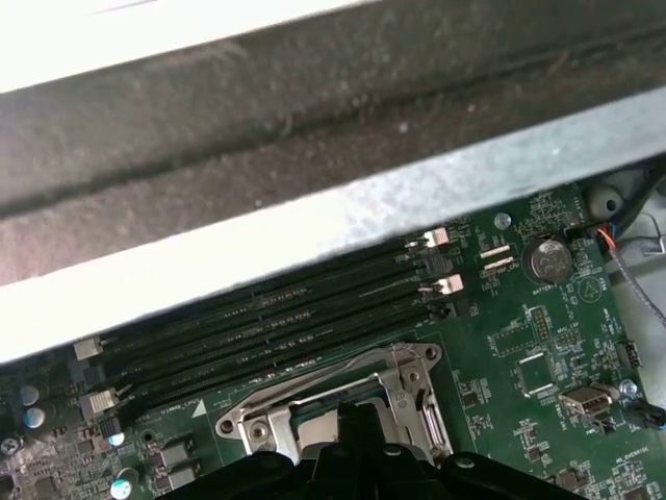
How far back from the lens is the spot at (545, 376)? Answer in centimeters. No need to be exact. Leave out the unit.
19

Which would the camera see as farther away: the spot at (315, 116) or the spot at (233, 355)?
spot at (233, 355)

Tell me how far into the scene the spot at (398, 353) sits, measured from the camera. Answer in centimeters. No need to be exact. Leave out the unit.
18

